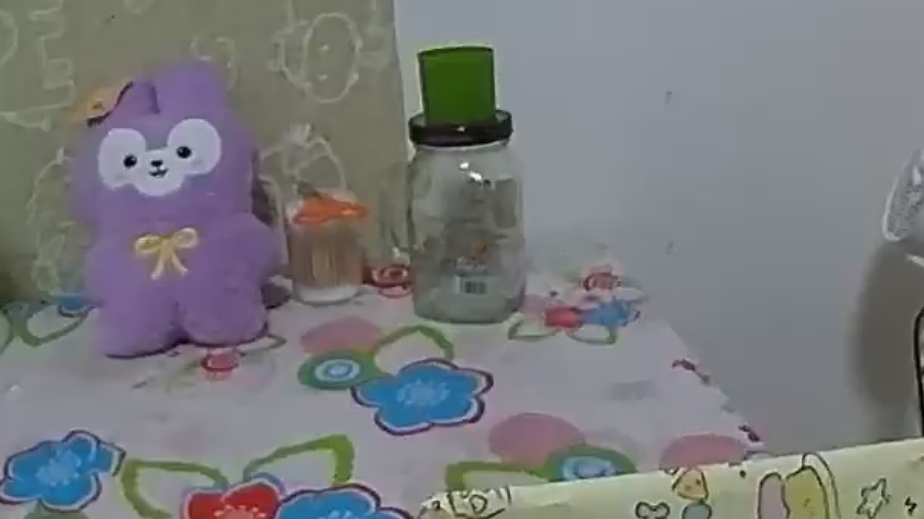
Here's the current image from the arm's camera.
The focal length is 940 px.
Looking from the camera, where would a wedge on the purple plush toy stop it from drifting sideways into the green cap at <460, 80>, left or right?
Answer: Right.
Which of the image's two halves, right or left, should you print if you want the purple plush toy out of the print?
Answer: Right.
